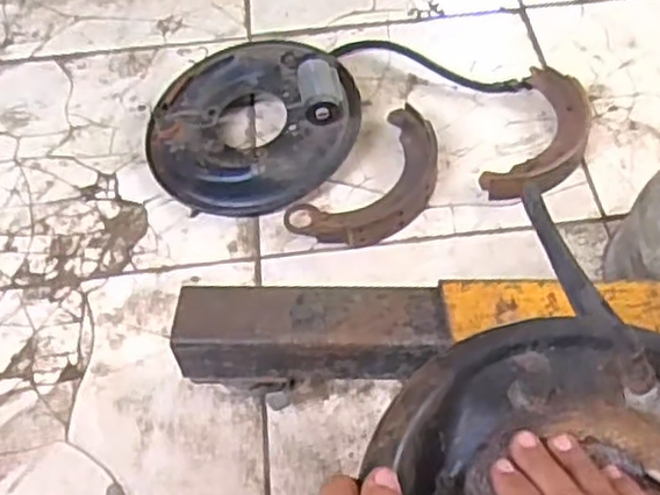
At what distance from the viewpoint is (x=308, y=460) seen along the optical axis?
0.757m

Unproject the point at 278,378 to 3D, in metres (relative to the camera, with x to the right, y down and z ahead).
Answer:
(-0.045, 0.114, 0.694)

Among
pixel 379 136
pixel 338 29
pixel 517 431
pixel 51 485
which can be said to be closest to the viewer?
pixel 517 431

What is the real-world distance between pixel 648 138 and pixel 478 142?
0.686 ft

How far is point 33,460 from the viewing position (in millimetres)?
779

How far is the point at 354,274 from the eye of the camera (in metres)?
0.878

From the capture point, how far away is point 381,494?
0.387 meters

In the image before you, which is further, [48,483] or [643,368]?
[48,483]

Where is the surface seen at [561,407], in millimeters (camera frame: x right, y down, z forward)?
(134, 92, 454)

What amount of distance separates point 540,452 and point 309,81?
0.625 meters

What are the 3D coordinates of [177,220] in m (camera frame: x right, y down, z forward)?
(-0.181, -0.032, 0.945)

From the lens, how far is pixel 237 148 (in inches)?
39.19

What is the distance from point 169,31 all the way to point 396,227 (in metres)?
0.490

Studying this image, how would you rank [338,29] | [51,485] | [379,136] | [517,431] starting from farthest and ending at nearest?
[338,29] > [379,136] > [51,485] > [517,431]

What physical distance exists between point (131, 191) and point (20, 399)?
0.930ft

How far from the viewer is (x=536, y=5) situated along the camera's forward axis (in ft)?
3.728

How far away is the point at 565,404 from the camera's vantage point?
1.493ft

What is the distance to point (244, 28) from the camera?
1146 mm

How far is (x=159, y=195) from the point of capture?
968mm

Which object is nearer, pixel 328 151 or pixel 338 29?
pixel 328 151

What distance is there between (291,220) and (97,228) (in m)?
0.235

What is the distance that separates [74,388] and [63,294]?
122mm

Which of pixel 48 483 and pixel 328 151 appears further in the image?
pixel 328 151
